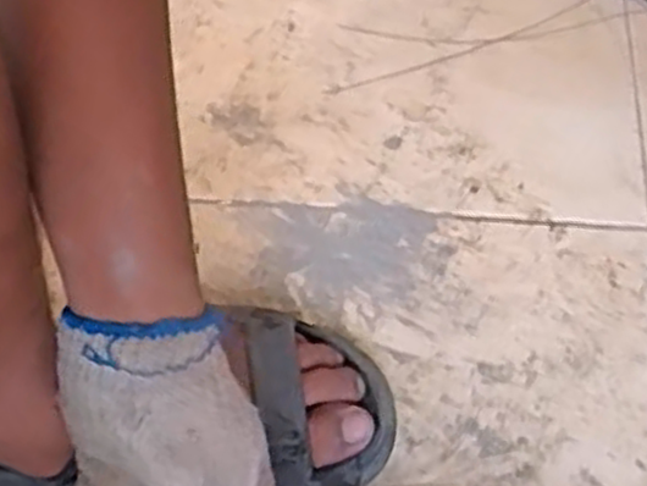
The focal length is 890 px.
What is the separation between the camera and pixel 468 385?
1.771ft

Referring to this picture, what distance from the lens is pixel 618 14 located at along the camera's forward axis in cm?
71.6

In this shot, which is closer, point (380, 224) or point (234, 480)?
point (234, 480)

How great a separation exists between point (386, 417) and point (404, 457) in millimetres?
29

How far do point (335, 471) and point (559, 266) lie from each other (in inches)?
8.16

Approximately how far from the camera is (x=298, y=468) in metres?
0.481

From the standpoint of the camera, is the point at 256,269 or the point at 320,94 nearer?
the point at 256,269

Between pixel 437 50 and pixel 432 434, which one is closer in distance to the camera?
pixel 432 434

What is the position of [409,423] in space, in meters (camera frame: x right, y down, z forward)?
(0.051, 0.106, 0.528)

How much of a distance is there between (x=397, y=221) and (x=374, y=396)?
0.147m

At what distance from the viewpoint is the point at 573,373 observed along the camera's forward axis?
0.542 meters

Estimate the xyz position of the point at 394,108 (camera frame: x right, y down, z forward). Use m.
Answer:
(0.055, -0.103, 0.675)

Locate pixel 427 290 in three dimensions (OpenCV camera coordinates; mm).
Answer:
(68, 31, 582)

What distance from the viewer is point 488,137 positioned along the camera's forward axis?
0.649 meters

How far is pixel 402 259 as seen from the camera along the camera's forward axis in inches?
23.46

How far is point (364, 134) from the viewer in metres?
0.659

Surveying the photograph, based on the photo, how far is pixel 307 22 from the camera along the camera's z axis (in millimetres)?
741

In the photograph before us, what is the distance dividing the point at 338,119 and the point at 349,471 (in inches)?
11.05

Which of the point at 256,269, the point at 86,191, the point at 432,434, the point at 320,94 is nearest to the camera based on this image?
the point at 86,191

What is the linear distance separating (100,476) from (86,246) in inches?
4.72

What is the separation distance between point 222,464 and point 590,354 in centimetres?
28.0

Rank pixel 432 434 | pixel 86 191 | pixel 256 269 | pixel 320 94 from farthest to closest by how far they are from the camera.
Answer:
pixel 320 94 > pixel 256 269 > pixel 432 434 > pixel 86 191

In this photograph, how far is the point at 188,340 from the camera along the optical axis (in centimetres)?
36.0
